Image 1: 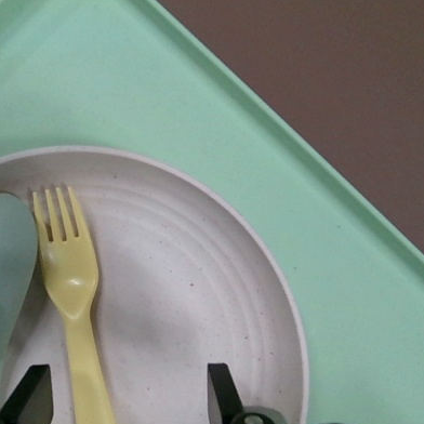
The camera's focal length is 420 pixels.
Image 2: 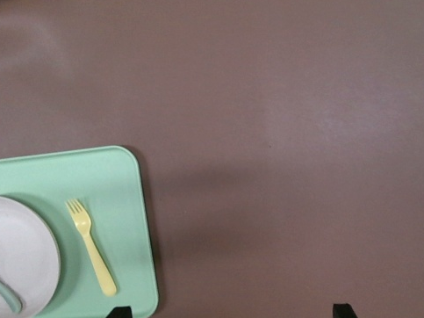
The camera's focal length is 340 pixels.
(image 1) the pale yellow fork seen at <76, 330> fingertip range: 4 centimetres
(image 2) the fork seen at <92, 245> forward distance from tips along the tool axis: 34 centimetres
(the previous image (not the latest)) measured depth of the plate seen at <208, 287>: 20 centimetres
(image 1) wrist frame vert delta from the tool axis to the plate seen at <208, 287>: up 3 centimetres
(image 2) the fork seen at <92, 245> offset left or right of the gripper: left 23 centimetres
